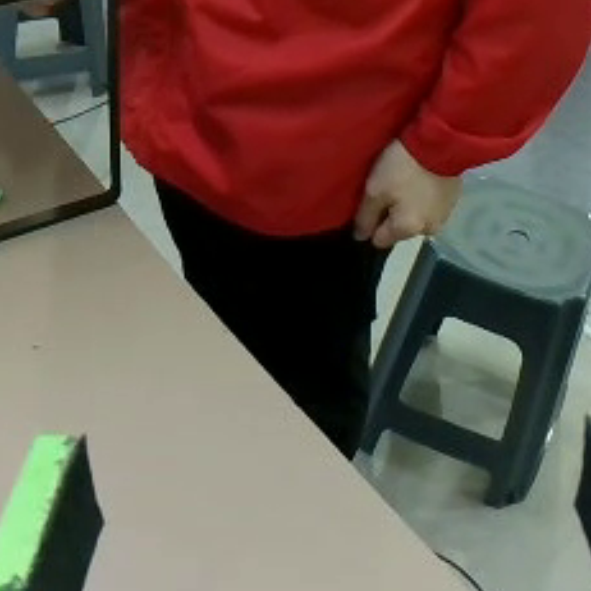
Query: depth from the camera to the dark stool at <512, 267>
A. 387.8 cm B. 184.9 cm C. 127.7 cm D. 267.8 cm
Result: C
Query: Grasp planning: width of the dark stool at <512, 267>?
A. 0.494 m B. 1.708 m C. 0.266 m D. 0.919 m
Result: C
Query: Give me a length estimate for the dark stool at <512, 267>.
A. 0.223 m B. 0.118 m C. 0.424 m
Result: C
